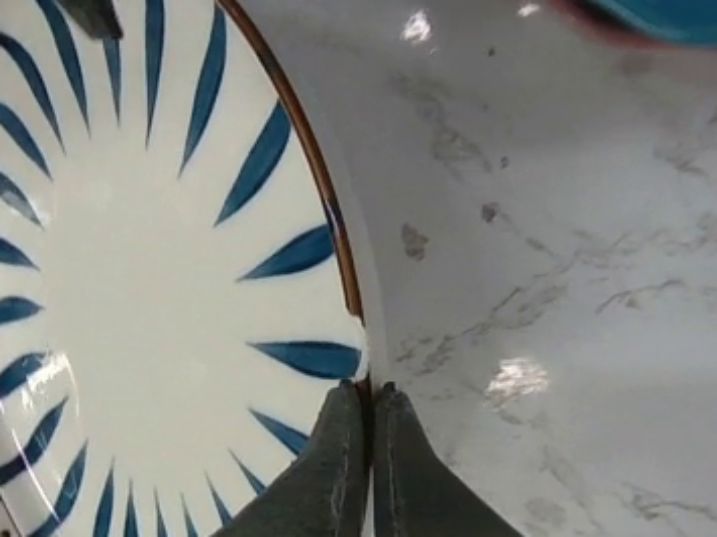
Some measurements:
the surface at (27, 160) ↔ the surface at (31, 463) distance (inches):
4.0
the surface at (11, 477) distance from lens (inches):
10.8
the surface at (31, 463) behind the surface at (516, 59) (depth) (inches):
1.9
the surface at (516, 59) distance from the surface at (661, 186) (inches):
2.1
estimated 3D distance, the surface at (425, 400) to the surface at (594, 390) (inches):
2.0
the surface at (27, 160) camera distance (inches):
9.6
the surface at (594, 390) observed depth (inches):
8.9
